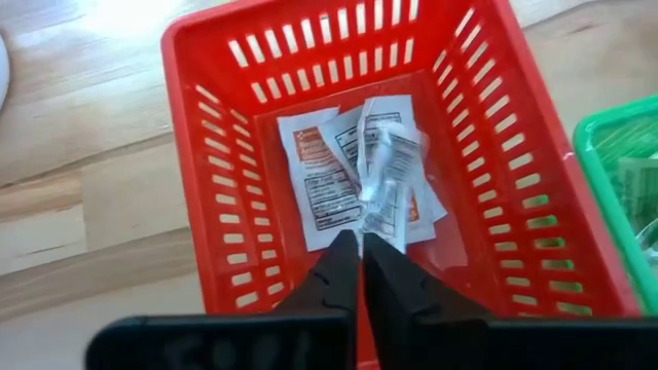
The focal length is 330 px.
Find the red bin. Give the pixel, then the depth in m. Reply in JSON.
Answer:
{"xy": [212, 154], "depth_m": 0.115}

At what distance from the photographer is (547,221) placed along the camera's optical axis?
10.8 centimetres

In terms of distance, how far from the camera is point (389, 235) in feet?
0.47

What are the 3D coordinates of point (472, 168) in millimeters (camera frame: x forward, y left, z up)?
(141, -60, 9)

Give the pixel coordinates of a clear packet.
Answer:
(388,176)

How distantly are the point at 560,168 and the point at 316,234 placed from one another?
9.4cm

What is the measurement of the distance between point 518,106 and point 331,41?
0.07m

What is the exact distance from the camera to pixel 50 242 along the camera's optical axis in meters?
0.17

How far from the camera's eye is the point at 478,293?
142 mm

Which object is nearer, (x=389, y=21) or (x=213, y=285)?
(x=213, y=285)

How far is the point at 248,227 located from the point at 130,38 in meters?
0.14

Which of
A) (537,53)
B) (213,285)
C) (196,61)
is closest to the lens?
(213,285)

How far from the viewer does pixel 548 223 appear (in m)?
0.11

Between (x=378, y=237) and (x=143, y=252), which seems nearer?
(x=378, y=237)

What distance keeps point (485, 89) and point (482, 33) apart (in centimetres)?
1.9

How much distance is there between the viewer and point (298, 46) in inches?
5.15

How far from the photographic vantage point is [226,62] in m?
0.13

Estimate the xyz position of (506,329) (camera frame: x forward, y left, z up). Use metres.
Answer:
(0.036, -0.019, -0.015)

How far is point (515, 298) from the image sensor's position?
0.445 feet
